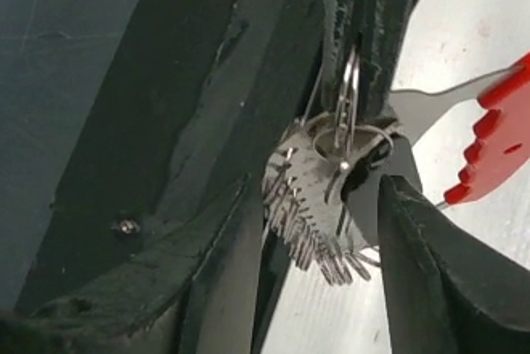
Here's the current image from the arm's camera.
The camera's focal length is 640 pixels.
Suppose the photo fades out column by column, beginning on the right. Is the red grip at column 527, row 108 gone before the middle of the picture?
yes
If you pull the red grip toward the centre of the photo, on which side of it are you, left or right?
left
